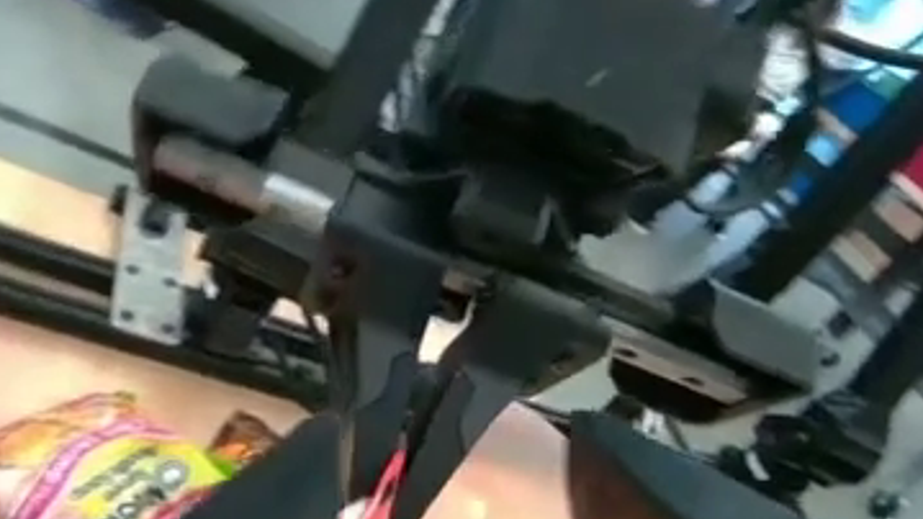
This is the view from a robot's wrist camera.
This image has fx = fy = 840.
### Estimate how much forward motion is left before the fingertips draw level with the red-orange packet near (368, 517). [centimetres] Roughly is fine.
6 centimetres

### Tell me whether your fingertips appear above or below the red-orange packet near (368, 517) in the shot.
above

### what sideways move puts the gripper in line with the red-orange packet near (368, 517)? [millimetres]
left by 11 millimetres

